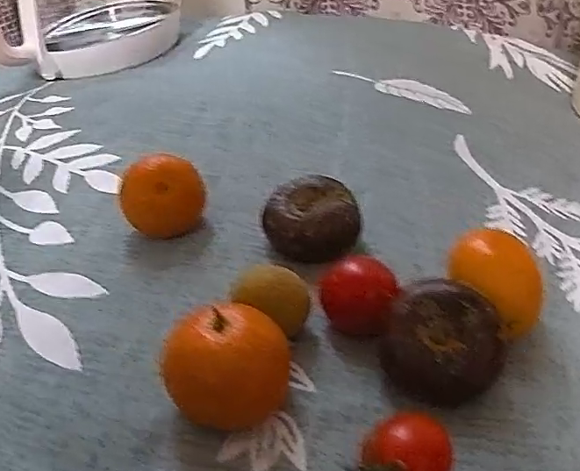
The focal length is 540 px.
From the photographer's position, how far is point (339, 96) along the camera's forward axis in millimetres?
372

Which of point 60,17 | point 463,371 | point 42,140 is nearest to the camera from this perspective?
point 463,371

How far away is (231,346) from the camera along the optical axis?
6.09 inches

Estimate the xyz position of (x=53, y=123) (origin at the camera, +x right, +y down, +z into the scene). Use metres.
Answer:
(-0.169, -0.091, 0.371)

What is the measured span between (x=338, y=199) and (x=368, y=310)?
6.1 centimetres

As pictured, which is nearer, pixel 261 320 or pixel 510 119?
pixel 261 320

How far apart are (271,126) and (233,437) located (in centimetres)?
22.1

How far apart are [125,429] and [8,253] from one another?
13.4 centimetres

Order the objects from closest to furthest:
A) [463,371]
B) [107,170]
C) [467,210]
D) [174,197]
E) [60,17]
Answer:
1. [463,371]
2. [174,197]
3. [467,210]
4. [107,170]
5. [60,17]

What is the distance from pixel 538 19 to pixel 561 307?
0.459 meters

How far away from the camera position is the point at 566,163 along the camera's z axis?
309 millimetres

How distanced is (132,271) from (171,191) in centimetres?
4.0

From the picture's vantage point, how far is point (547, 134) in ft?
1.122

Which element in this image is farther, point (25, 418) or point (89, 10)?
point (89, 10)

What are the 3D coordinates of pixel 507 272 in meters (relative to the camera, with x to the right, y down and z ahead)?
(0.079, 0.010, 0.186)

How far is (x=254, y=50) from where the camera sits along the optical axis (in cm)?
46.8

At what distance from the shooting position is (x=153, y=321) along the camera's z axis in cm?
20.5

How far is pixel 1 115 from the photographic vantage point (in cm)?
40.1

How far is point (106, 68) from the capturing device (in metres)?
0.476

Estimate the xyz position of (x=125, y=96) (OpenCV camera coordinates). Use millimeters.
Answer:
(-121, -112, 398)

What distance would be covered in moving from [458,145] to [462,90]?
100 mm

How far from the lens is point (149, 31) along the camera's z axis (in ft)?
1.569

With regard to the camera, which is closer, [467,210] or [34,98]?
[467,210]
